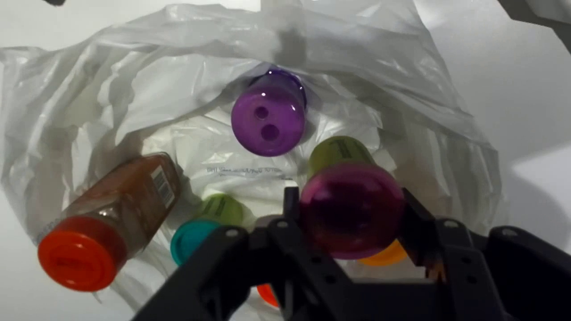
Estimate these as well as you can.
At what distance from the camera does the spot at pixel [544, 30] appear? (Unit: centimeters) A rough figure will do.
22 cm
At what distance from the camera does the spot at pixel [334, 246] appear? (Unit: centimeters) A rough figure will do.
15 cm
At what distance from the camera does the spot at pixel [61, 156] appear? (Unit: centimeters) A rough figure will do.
20 cm
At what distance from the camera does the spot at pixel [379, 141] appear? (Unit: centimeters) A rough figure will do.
25 cm
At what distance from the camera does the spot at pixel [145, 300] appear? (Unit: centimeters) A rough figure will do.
27 cm
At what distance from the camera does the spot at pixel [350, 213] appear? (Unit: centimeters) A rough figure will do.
15 cm
